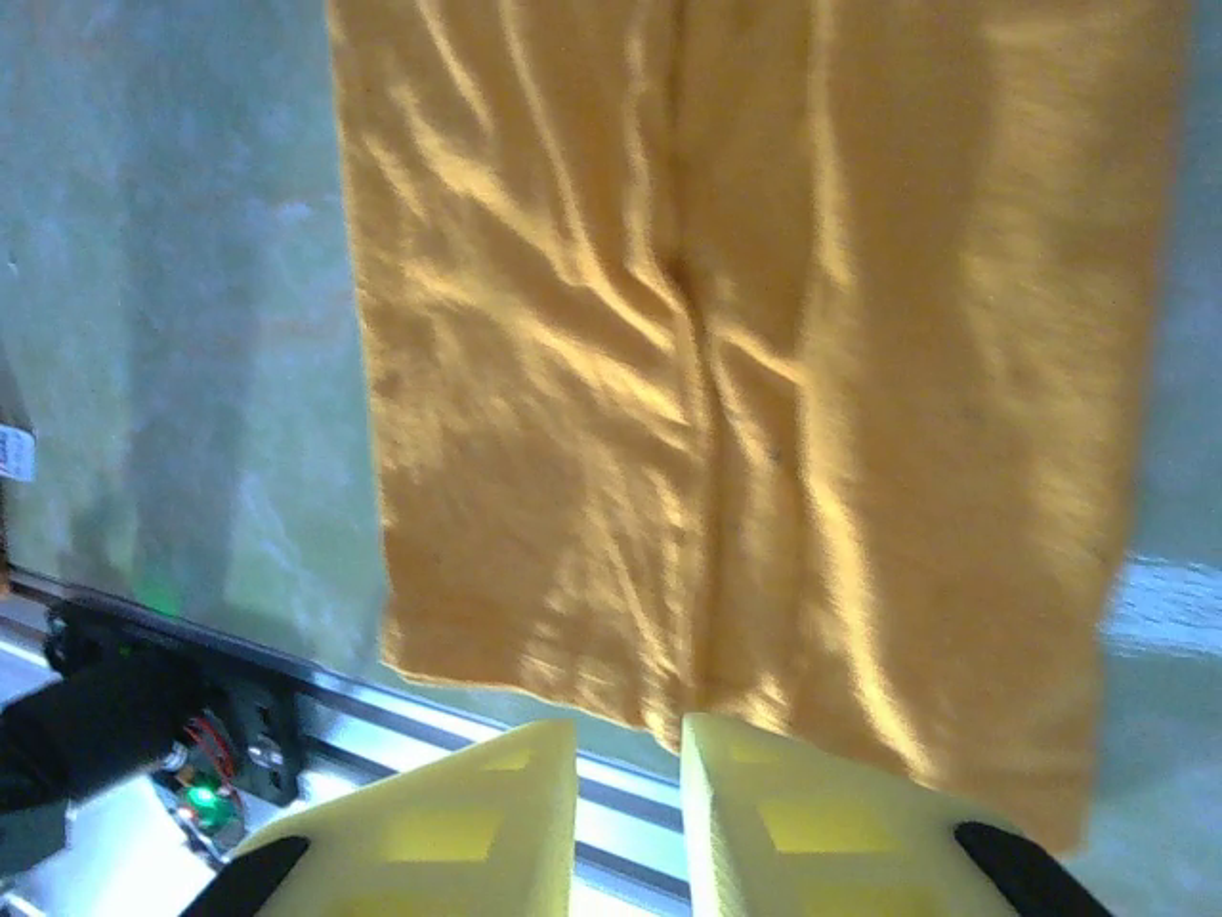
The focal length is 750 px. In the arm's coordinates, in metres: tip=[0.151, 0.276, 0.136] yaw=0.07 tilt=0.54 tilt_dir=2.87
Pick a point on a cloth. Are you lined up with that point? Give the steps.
Cloth: pixel (757, 310)
Where the gripper would land: (849, 494)
Gap right in the picture ~ -0.026 m
Gap up in the picture ~ 0.046 m
Picture right, in the arm's axes = (cos(yaw), sin(yaw)) = (cos(0.07), sin(0.07)) = (0.998, 0.070)
Picture up, in the arm's axes = (-sin(yaw), cos(yaw)) = (-0.070, 0.998)
Move = gap right * picture right + gap up * picture up = -0.026 * (0.998, 0.070) + 0.046 * (-0.070, 0.998) = (-0.029, 0.044) m
Goal = tip + move = (0.151, 0.276) + (-0.029, 0.044) = (0.122, 0.320) m
Distance to move = sqrt((-0.029)**2 + 0.044**2) = 0.053 m
Lined up (within 0.02 m)? 0.053 >= 0.02, so no
